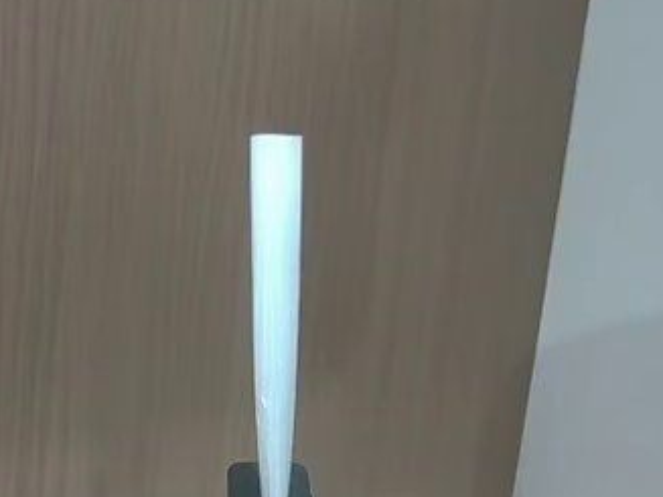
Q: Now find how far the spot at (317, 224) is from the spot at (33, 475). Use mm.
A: roughly 197mm
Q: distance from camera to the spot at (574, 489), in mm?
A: roughly 694mm
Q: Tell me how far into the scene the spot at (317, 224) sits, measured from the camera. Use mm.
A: roughly 432mm
